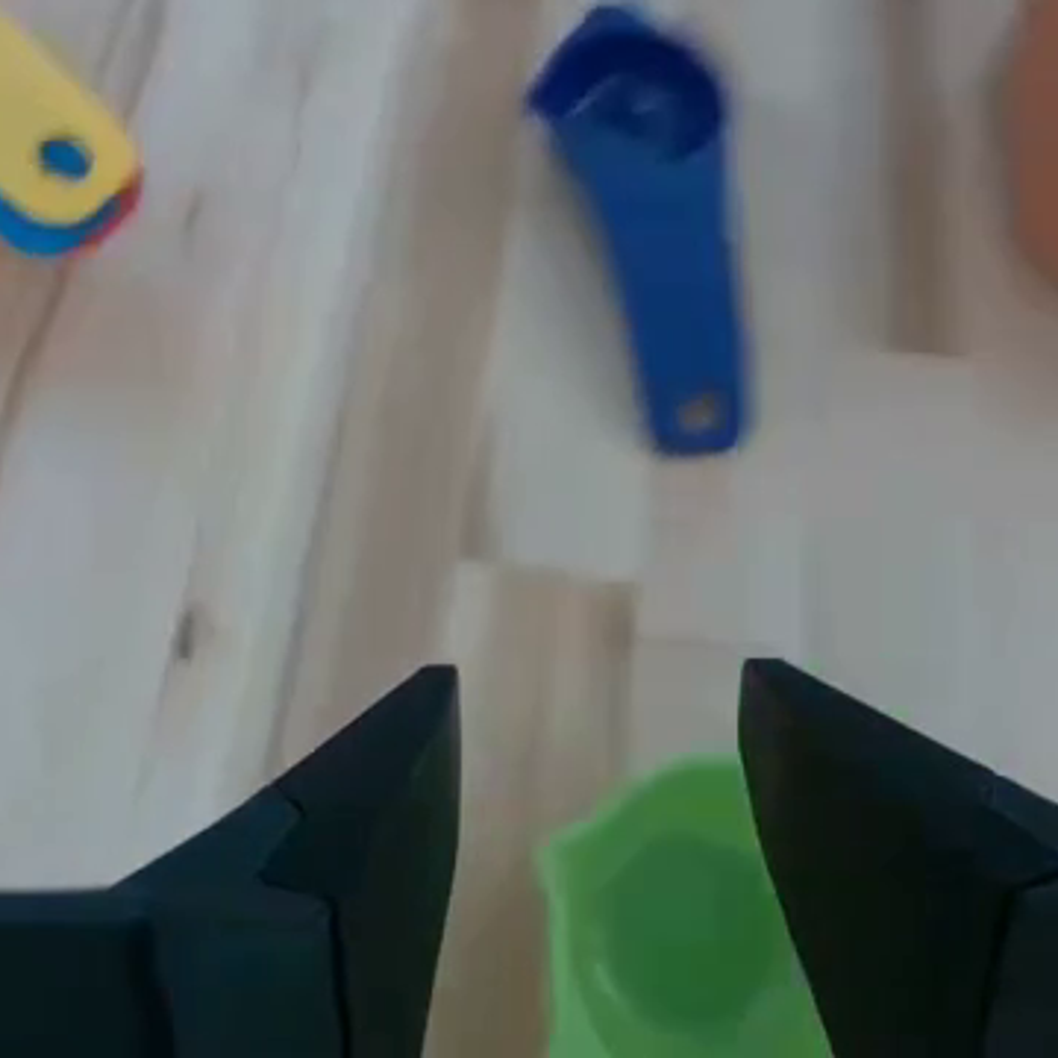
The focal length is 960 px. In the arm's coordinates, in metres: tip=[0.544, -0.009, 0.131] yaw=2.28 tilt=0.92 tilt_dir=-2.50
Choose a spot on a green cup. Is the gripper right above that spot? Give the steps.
Green cup: at (674, 974)
Spot straight below the gripper: (511, 913)
Gap right in the picture ≈ 0.031 m
Gap up in the picture ≈ -0.015 m
Picture right, in the arm's axes = (cos(yaw), sin(yaw)) = (cos(2.28), sin(2.28)) = (-0.651, 0.759)
Picture up, in the arm's axes = (-sin(yaw), cos(yaw)) = (-0.759, -0.651)
Move = gap right × picture right + gap up × picture up = 0.031 × (-0.651, 0.759) + (-0.015) × (-0.759, -0.651) = (-0.009, 0.033) m
Goal = tip + move = (0.544, -0.009) + (-0.009, 0.033) = (0.535, 0.024) m
Distance to move = √((-0.009)² + 0.033²) = 0.034 m
Lined up (within 0.02 m)? 0.034 ≥ 0.02, so no
